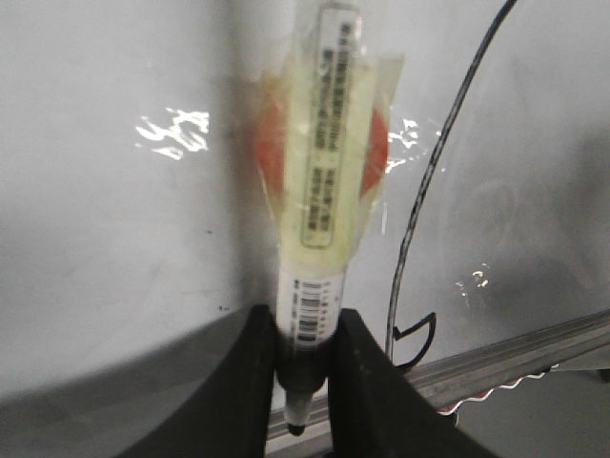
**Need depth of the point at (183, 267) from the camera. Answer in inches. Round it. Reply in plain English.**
The camera is separated from the point at (183, 267) by 4 in.

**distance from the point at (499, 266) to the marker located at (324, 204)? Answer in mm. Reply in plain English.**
distance from the point at (499, 266) to the marker located at (324, 204) is roughly 107 mm

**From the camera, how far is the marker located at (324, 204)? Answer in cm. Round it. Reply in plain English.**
The marker located at (324, 204) lies at roughly 9 cm from the camera.

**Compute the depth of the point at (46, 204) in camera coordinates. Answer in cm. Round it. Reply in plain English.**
The z-distance from the camera to the point at (46, 204) is 9 cm.

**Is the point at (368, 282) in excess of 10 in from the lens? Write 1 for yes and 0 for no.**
0

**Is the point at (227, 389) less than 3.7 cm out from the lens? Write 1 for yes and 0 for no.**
0

